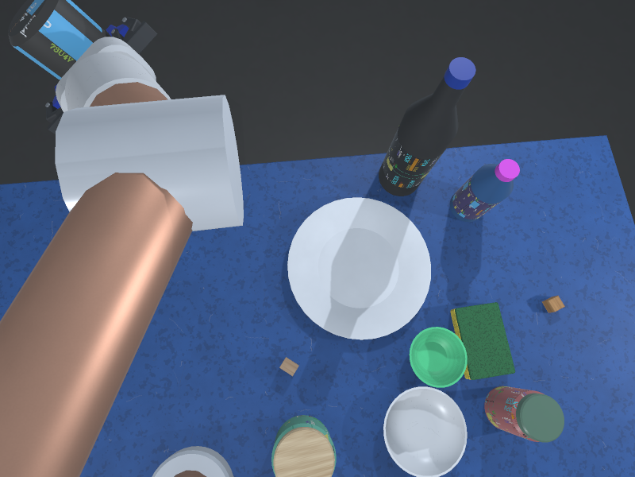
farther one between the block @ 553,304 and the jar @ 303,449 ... The block
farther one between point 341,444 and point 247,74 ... Point 247,74
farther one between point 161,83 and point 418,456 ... Point 161,83
